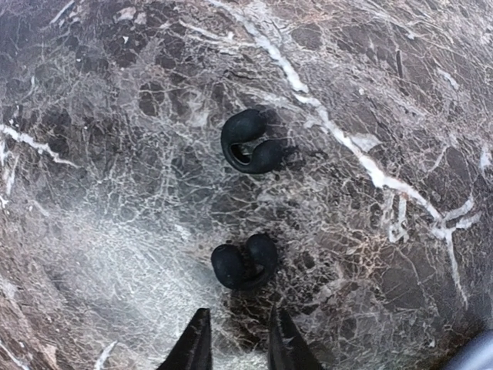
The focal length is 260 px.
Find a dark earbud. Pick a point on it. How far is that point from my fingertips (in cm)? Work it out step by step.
Where the fingertips would meet: pixel (240, 319), depth ≈ 9.4 cm
Dark earbud: pixel (247, 125), depth ≈ 9.9 cm
Ahead = object depth - fingertip depth = 9.9 - 9.4 = 0.5 cm
Right of the fingertips ≈ 0.3 cm
Down from the fingertips ≈ -7.5 cm
Straight-line distance = sqrt(ahead^2 + right^2 + down^2) = sqrt(0.5^2 + 0.3^2 + (-7.5)^2) = 7.5 cm
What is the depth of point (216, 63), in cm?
11.9
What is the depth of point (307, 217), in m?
0.108
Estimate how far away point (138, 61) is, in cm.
12.5
